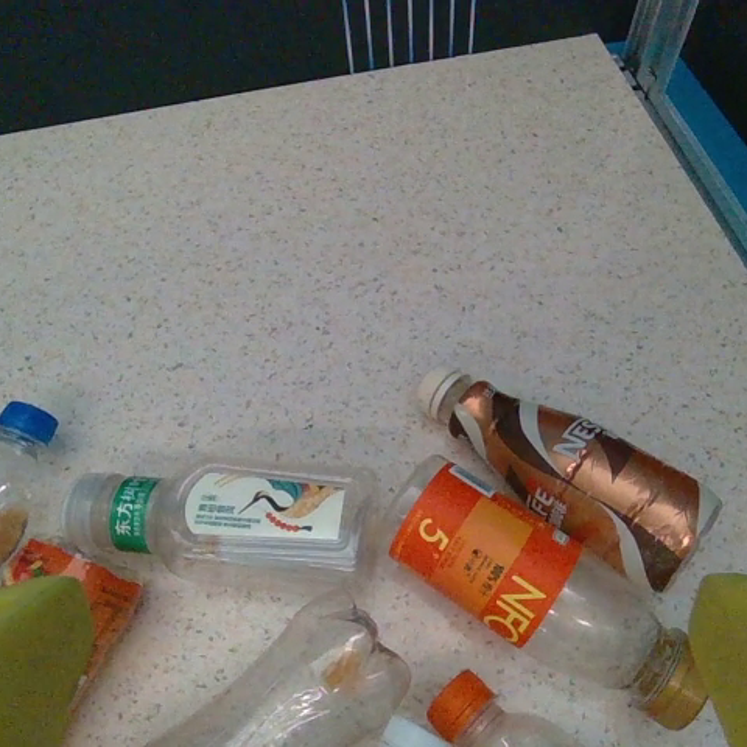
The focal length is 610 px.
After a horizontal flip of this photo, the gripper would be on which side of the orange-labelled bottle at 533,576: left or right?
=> right
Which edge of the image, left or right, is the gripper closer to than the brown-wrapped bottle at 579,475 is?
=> left
